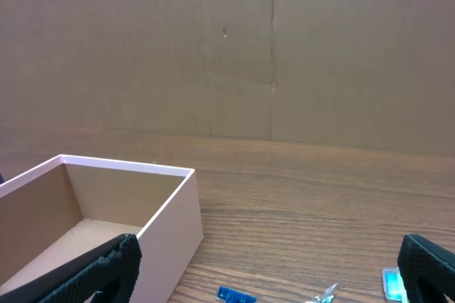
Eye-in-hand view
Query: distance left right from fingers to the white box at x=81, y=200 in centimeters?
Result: Left: 25.9 centimetres.
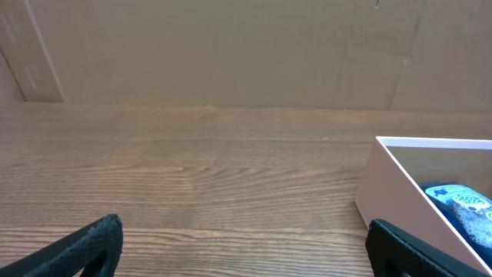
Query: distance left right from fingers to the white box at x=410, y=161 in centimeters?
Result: Right: 20.3 centimetres.
